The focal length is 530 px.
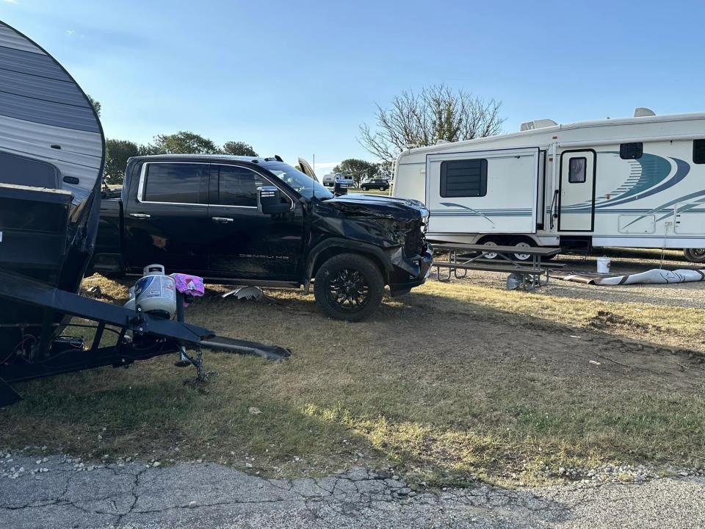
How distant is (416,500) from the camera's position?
280cm

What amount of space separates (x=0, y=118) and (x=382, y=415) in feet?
10.9

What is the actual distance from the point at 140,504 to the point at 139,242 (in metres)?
4.41

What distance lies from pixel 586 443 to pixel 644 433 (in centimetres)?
45

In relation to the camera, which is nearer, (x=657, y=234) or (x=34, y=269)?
(x=34, y=269)

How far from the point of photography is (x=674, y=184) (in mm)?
10664

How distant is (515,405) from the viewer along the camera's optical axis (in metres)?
3.91

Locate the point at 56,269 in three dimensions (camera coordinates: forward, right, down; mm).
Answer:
(3381, -1895, 31)

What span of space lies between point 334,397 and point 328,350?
3.82 ft

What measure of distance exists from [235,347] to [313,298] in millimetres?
2596

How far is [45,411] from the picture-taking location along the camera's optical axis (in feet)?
12.2

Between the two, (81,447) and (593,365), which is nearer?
(81,447)

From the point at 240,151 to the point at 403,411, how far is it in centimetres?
4046

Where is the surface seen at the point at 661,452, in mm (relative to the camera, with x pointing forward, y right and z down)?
(3275, 1918, 1170)

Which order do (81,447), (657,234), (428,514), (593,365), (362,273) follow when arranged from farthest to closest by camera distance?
(657,234)
(362,273)
(593,365)
(81,447)
(428,514)

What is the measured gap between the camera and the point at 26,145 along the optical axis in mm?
3629

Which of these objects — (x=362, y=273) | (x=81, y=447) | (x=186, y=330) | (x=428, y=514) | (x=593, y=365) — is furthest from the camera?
(x=362, y=273)

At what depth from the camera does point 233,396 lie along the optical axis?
158 inches

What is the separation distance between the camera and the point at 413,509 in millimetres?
2721

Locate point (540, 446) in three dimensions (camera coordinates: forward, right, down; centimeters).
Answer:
(334, 119, 115)

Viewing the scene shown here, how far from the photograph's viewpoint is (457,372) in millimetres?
4613

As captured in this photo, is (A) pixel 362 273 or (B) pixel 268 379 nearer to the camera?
(B) pixel 268 379

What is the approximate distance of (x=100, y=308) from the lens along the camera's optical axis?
3.56 m
